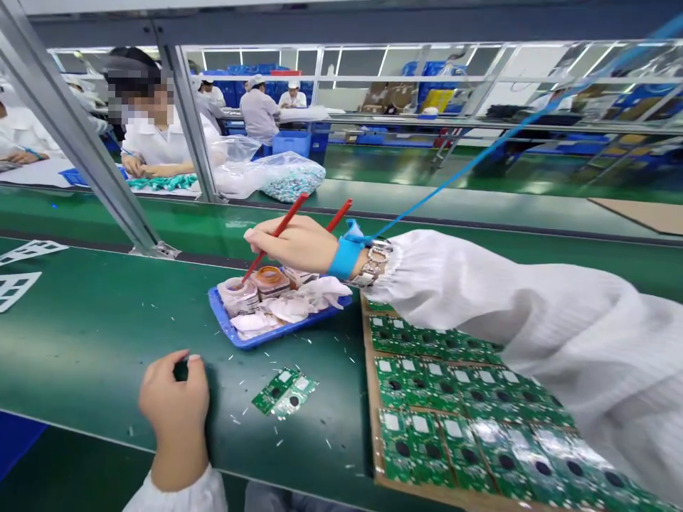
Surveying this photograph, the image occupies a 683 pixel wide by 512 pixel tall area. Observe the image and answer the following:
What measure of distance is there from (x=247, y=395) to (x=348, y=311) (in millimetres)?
234

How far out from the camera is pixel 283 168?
28.02 inches

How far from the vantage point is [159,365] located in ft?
0.735

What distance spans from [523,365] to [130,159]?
125.6 cm

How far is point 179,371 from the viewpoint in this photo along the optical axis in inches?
9.01

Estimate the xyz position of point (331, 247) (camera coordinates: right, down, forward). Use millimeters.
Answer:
(-10, -10, 208)

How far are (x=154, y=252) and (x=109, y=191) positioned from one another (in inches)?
7.57

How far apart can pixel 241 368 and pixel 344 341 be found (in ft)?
0.553

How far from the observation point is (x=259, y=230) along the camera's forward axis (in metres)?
0.213

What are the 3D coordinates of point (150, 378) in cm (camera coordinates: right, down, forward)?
(-22.0, 19.4, 21.2)

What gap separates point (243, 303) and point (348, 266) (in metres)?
0.200

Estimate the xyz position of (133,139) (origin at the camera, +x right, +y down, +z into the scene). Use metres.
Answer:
(-0.946, -0.729, 0.821)

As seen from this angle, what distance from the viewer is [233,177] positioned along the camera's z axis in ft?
2.310

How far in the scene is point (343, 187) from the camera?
3.072 metres

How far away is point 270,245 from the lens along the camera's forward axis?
0.654ft

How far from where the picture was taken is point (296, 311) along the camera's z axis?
0.314 m

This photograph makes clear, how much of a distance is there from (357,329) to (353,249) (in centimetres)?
26.0

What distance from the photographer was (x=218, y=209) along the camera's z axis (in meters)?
0.693
